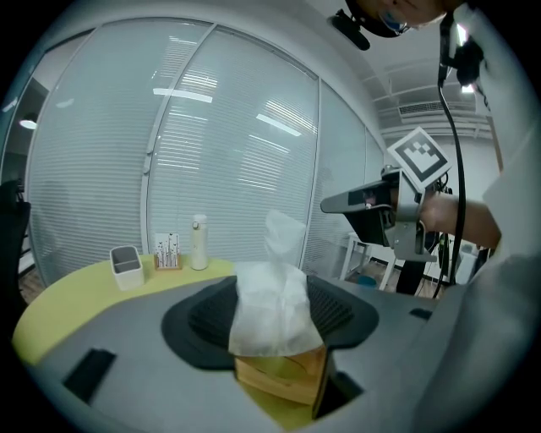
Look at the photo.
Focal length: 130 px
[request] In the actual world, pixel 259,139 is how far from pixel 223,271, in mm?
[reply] 626 mm
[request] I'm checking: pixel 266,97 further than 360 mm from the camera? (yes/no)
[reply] yes
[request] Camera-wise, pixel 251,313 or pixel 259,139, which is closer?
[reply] pixel 251,313
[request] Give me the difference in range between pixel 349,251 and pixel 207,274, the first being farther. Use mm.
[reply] 827 mm
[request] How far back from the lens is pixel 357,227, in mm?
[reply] 181 mm
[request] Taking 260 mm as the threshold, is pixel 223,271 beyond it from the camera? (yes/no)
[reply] yes
